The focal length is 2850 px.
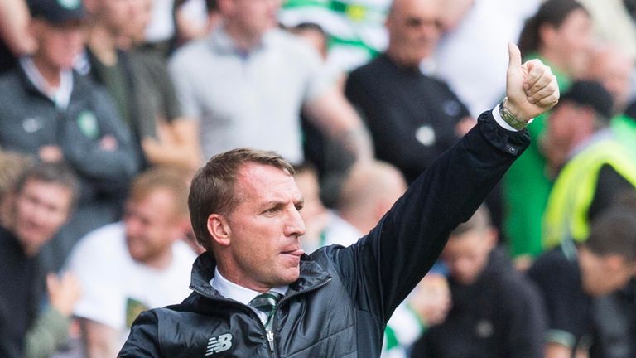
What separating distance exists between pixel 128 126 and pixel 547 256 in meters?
2.95

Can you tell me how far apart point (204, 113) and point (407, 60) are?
5.53 feet

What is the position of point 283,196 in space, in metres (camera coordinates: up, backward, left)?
(-0.05, -8.44, 0.10)

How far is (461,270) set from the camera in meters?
15.8

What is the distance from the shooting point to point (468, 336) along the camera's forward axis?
15781 mm

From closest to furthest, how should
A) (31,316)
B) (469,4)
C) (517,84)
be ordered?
1. (517,84)
2. (31,316)
3. (469,4)

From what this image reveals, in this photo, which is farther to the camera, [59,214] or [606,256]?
[606,256]

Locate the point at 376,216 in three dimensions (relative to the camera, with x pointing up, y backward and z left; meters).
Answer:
(-0.21, -15.69, -0.32)

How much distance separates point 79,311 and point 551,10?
6.81m

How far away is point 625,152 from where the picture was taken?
18.6 m

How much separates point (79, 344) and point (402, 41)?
4268mm

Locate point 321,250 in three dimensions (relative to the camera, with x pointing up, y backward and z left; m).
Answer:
(-0.22, -8.71, -0.01)

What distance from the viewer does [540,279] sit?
55.1 feet

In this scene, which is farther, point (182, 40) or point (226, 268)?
point (182, 40)

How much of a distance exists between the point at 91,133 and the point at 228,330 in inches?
253

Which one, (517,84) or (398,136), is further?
(398,136)

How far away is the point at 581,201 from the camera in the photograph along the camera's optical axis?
1802cm

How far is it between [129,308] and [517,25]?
24.1 feet

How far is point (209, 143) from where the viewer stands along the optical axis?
52.5ft

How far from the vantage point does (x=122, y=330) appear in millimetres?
13508

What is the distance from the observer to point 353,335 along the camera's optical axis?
8.26m

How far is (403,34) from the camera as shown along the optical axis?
17125 mm

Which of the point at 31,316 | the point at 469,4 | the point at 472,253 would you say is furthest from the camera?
the point at 469,4
